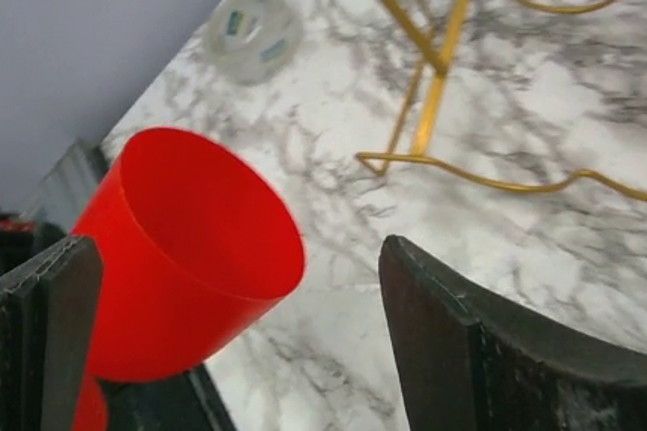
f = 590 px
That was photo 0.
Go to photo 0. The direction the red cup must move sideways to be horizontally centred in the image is right.
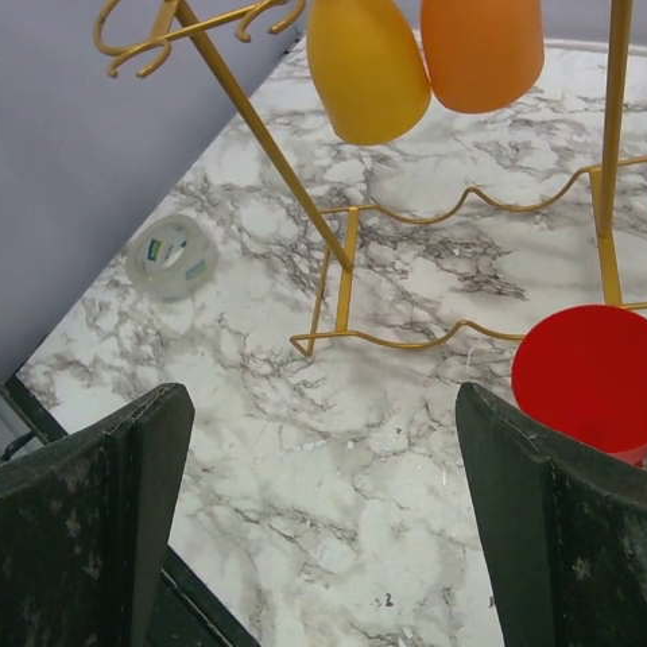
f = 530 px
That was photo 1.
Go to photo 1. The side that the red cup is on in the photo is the right.
